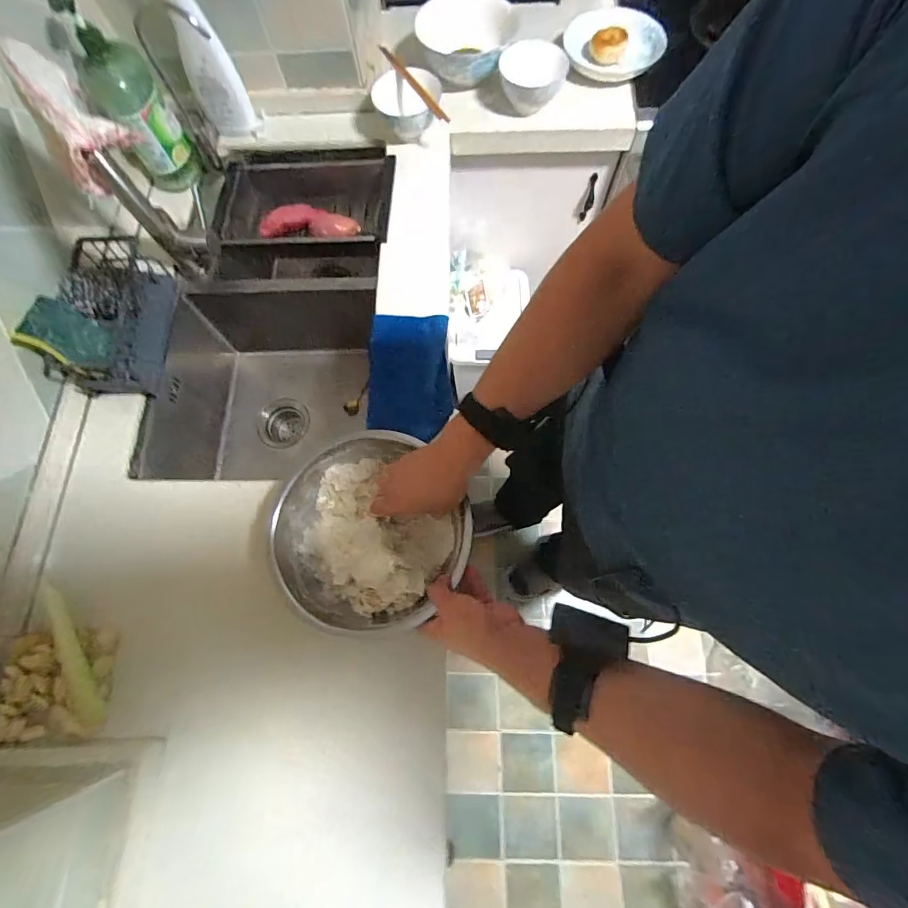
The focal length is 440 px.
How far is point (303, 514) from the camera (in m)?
0.54
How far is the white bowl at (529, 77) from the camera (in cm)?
82.9
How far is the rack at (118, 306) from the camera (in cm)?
70.1
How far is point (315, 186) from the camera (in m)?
0.82
